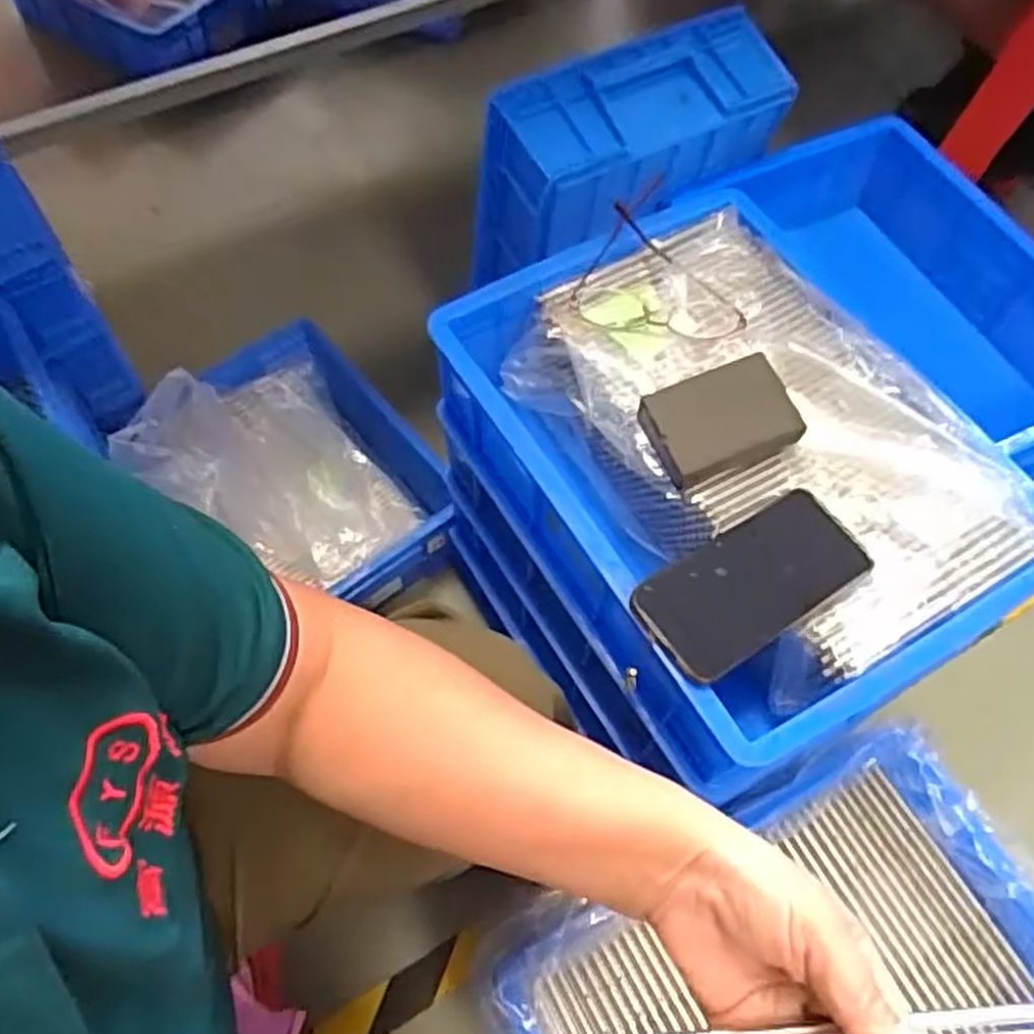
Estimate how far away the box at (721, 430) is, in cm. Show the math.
Endpoints: (650, 447), (787, 391)
True size ≈ 10.7 cm
Size in the image = √((787 - 650)² + (447 - 391)²) = 148 px
Focal length ≈ 810 px
Distance from the camera = focal length · true size / size in the image = 810 · 10.7 / 148 = 58.6 cm
